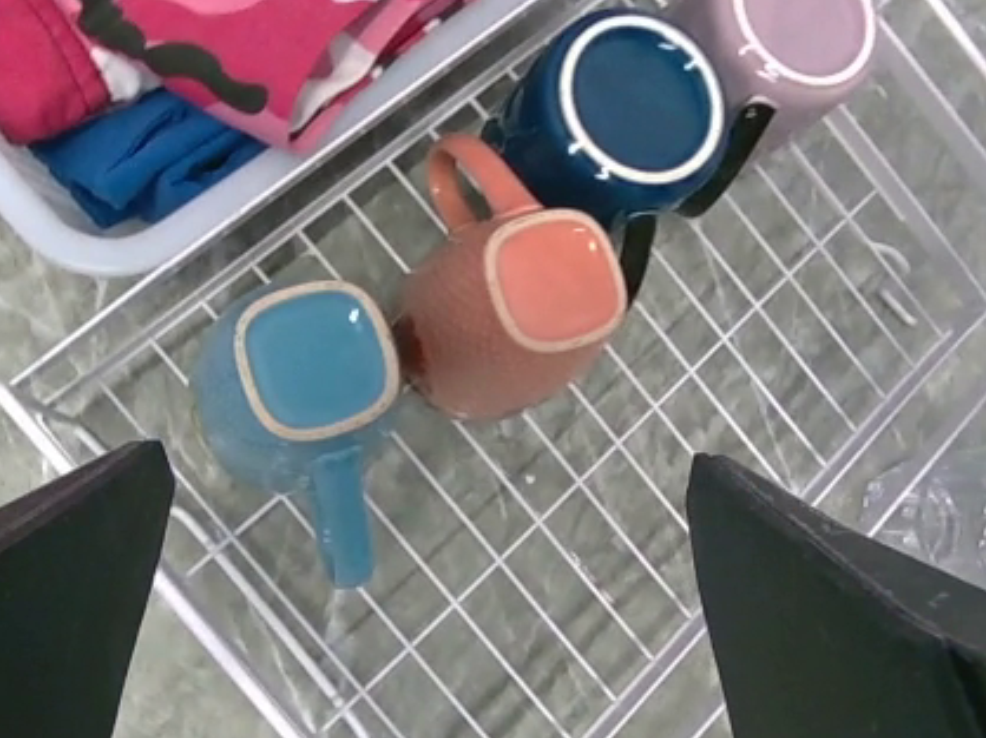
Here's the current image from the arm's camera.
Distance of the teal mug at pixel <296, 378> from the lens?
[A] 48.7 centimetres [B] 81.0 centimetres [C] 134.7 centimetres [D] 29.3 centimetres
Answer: [D]
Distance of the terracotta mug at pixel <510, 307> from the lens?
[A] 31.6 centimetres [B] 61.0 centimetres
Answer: [A]
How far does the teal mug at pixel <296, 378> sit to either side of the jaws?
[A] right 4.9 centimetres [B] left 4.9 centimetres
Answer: [B]
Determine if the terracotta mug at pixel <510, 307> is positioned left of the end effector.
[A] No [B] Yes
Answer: [A]
